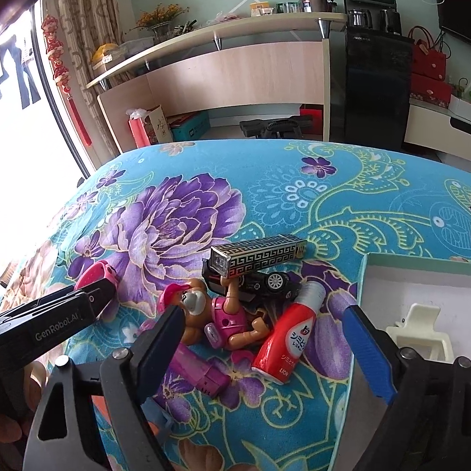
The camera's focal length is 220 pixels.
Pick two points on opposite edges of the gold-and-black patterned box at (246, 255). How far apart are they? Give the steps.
Real size: about 8.2 cm
Opposite edges: (202, 268), (303, 239)
Apparent size = sqrt((303 - 202)^2 + (268 - 239)^2) = 105 px
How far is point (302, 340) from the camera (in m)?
0.131
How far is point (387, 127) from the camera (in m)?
0.898
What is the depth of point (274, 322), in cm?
15.1
